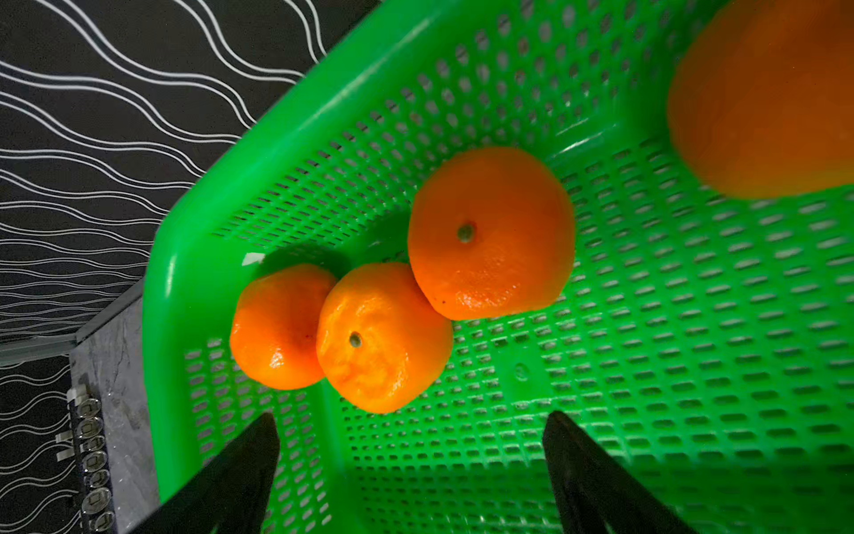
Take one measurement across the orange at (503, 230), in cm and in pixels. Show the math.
Physical size: about 6.9 cm
Edges: (408, 242), (573, 222)
Size in pixels = sqrt((573 - 408)^2 + (242 - 222)^2) = 166 px
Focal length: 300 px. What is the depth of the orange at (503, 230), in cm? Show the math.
Distance from the camera = focal length * physical size / size in pixels = 300 * 6.9 / 166 = 12.5 cm
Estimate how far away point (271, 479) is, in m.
0.092
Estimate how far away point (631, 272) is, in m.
0.136
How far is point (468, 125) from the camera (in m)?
0.134
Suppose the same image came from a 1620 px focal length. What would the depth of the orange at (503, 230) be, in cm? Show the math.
Distance from the camera = focal length * physical size / size in pixels = 1620 * 6.9 / 166 = 67.3 cm
